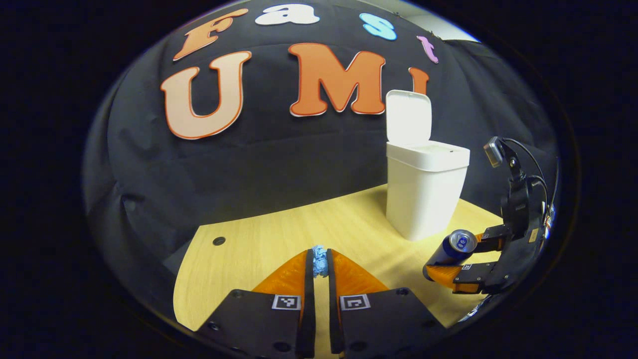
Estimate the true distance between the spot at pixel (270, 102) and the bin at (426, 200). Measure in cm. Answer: About 49.1 centimetres.
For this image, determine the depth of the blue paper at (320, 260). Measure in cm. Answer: The depth is 11.7 centimetres.
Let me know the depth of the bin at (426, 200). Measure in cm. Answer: It's 29.8 centimetres away.
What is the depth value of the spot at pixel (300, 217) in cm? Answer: It's 54.2 centimetres away.
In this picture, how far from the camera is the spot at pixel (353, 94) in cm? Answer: 43.6 centimetres, roughly.
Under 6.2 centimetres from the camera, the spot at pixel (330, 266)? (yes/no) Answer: No
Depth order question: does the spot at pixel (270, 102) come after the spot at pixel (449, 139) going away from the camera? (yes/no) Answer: No
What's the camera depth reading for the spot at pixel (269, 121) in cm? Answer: Approximately 41.1 centimetres.
